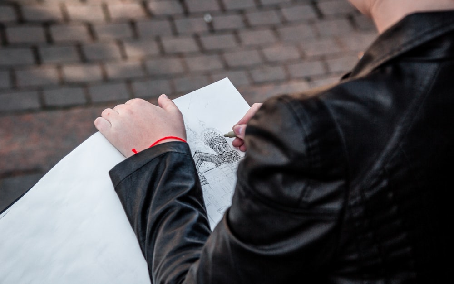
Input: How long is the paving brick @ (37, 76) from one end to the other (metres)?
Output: Approximately 0.19 m
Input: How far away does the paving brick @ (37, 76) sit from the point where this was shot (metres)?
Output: Approximately 3.13 m
